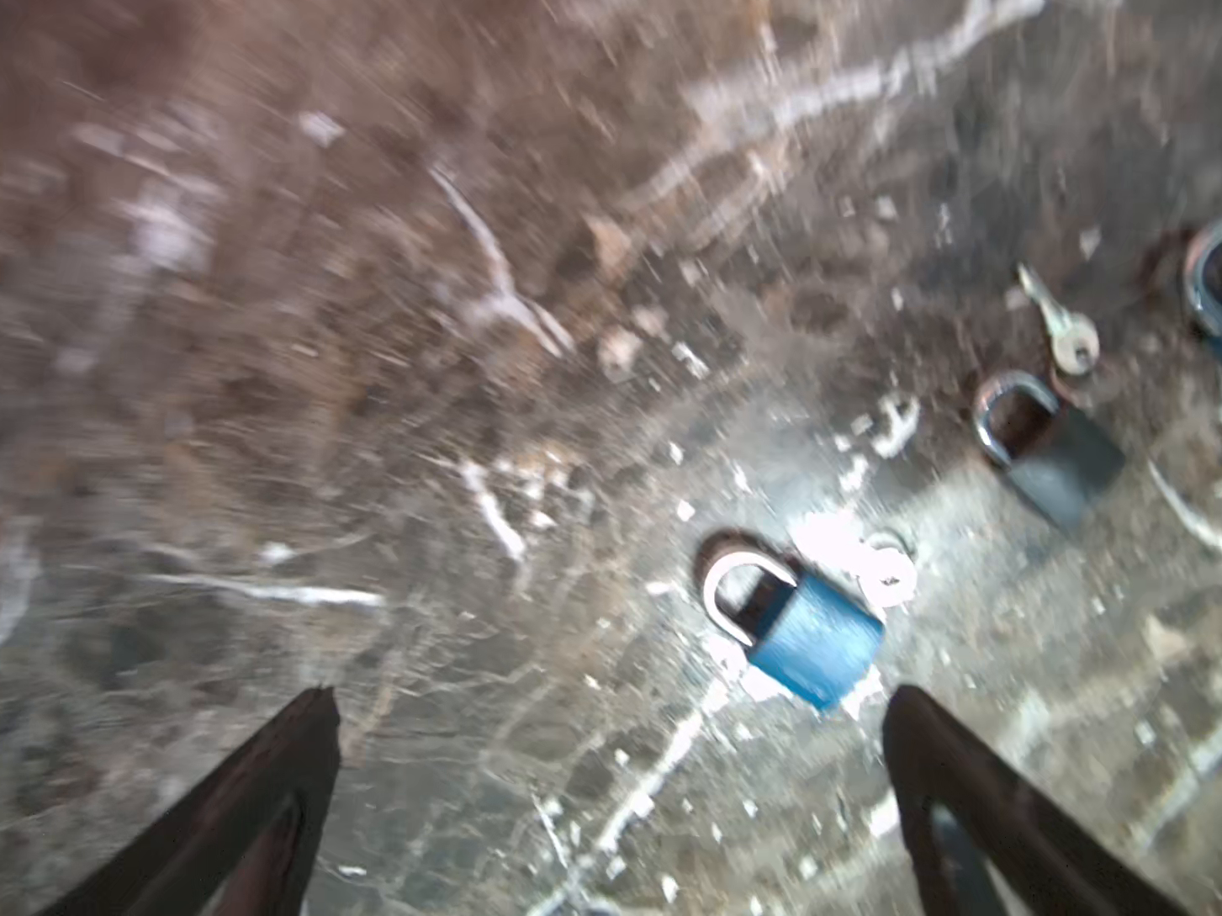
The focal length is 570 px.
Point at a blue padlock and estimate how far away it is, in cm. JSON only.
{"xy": [815, 637], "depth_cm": 19.6}
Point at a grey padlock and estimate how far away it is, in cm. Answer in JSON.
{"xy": [1067, 465], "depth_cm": 18.8}
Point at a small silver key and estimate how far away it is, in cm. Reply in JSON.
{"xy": [1072, 336], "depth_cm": 19.4}
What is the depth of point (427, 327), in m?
0.199
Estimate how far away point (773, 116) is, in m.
0.188
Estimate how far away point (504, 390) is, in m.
0.201
